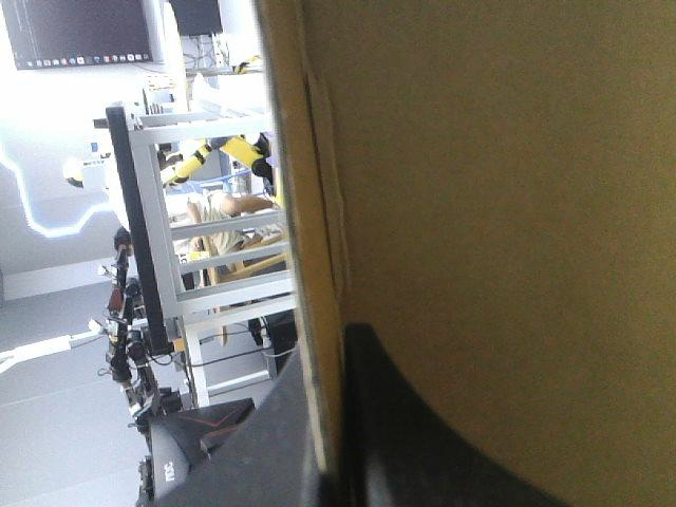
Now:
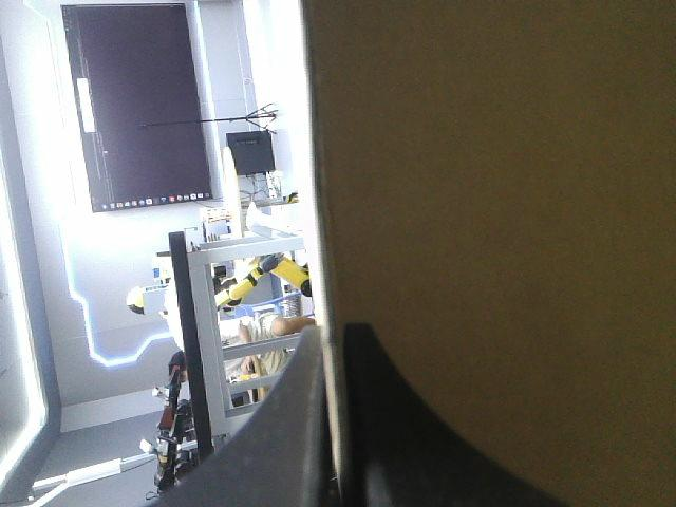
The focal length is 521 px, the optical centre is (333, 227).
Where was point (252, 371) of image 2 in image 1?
[202, 248]
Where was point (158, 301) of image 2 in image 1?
[98, 177]
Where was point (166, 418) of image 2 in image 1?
[115, 299]
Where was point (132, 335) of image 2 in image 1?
[72, 206]
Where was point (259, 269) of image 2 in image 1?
[207, 146]
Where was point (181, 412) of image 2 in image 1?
[130, 292]
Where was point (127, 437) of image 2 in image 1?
[74, 310]
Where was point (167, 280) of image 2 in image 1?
[107, 155]
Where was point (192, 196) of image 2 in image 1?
[129, 57]
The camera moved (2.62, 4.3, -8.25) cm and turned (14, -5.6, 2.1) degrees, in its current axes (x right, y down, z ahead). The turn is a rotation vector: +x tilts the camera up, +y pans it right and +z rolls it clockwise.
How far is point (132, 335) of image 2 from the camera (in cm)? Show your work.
Match in image 1: (72, 206)
Lens distortion: small
Without the rotation = (72, 206) rotated by (-14, 5.6, -2.1) degrees = (130, 342)
Shift in y = 342 − 335 = 7 px, too small to triangulate
Depth by eye ≈ 488.1 cm
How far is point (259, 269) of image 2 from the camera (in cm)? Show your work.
Match in image 1: (207, 146)
Lens distortion: small
Without the rotation = (207, 146) rotated by (-14, 5.6, -2.1) degrees = (260, 278)
Shift in y = 278 − 269 = 9 px, too small to triangulate
Depth by eye ≈ 317.0 cm
